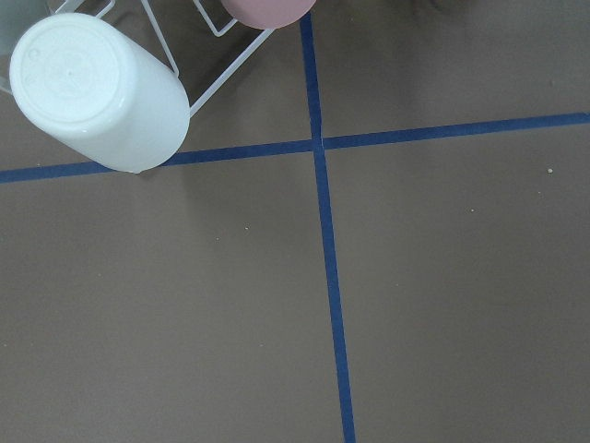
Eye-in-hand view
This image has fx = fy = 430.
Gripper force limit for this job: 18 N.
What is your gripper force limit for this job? My gripper force limit for this job is 18 N.
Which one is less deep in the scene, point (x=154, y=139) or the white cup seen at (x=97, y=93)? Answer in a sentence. When point (x=154, y=139) and the white cup seen at (x=97, y=93) are compared by distance to the camera, the closer is the white cup seen at (x=97, y=93).
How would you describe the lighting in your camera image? Rather dim and muted.
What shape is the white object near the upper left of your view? It is roughly a cylinder with rounded edges, like an upside-down cup.
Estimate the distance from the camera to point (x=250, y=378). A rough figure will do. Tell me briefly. The distance between the lens and point (x=250, y=378) is 36 cm.
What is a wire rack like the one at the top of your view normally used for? A rack like that is normally used for holding cups or dishes, often while they dry.
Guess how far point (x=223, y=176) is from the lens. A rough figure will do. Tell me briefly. Along the camera's viewing axis, point (x=223, y=176) is 36 cm out.
